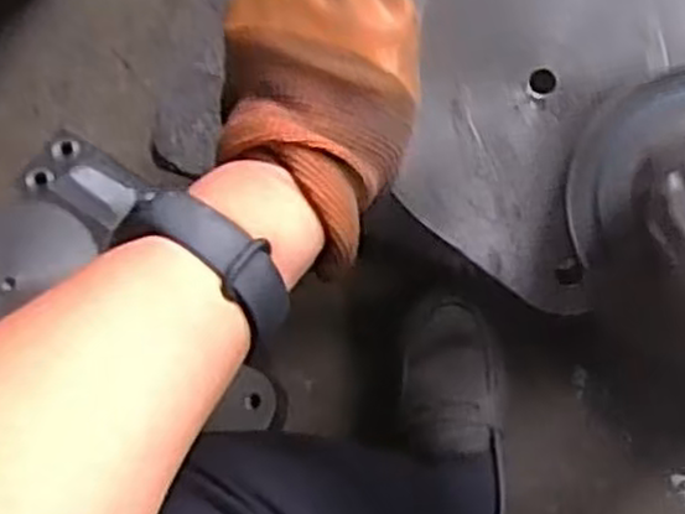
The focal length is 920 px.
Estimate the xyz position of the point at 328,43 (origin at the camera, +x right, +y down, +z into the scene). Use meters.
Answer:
(-0.003, -0.066, 0.287)

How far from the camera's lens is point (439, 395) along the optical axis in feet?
2.19

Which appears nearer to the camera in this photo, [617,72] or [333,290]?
[617,72]

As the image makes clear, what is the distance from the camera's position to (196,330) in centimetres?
27.0

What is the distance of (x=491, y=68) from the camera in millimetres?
318

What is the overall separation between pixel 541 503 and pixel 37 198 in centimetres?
45.7

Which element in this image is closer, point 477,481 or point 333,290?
point 477,481

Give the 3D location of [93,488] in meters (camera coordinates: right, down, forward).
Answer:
(-0.062, 0.059, 0.246)

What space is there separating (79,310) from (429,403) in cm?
43.9

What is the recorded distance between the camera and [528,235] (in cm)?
33.3

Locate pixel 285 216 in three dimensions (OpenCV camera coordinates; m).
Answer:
(-0.016, -0.013, 0.288)

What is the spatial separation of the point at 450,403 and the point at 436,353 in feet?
0.13

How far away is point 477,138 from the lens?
32.4cm

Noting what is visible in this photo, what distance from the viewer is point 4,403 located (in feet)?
0.79

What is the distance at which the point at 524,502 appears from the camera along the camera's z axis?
686mm

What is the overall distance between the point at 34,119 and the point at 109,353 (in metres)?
0.59

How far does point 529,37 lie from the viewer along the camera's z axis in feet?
1.03

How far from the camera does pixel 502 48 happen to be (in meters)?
0.32

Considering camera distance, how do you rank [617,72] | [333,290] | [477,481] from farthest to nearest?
[333,290] → [477,481] → [617,72]

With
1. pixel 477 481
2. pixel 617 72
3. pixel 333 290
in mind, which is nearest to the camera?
pixel 617 72

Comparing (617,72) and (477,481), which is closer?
(617,72)

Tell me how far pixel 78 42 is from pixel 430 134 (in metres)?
0.56

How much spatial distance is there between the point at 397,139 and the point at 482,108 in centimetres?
3.8
